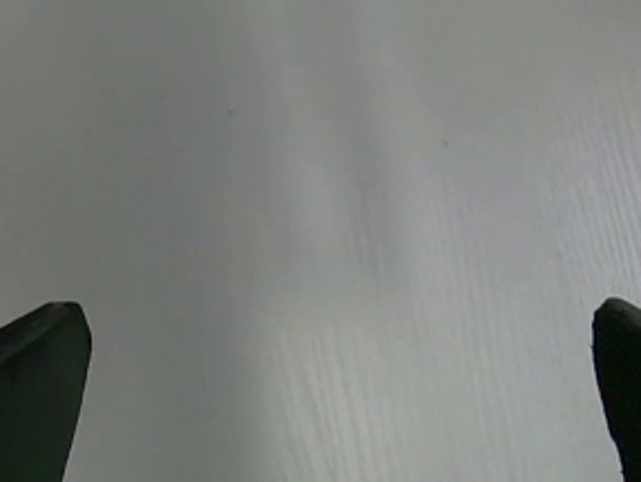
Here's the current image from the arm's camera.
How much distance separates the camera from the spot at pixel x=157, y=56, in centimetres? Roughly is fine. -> 34 centimetres
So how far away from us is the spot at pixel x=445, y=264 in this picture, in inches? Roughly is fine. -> 14 inches
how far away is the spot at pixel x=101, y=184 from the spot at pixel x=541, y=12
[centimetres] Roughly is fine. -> 19 centimetres
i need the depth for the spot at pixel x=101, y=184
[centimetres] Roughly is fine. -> 34 centimetres
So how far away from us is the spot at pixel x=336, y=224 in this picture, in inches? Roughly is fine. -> 14 inches
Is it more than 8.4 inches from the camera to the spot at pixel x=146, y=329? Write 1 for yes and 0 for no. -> 1
